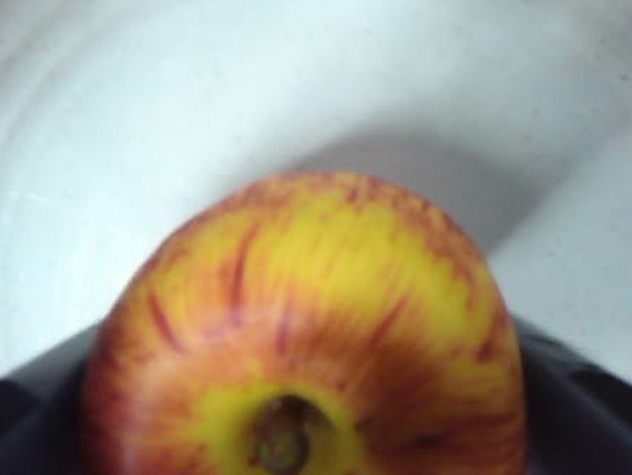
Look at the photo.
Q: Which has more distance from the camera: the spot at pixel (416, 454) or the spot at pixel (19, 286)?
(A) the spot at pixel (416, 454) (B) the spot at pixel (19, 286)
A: B
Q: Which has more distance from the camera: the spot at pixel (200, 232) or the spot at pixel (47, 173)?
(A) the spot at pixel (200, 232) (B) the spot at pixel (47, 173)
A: B
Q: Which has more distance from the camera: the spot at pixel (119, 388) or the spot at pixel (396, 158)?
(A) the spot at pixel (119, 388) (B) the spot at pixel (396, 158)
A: B
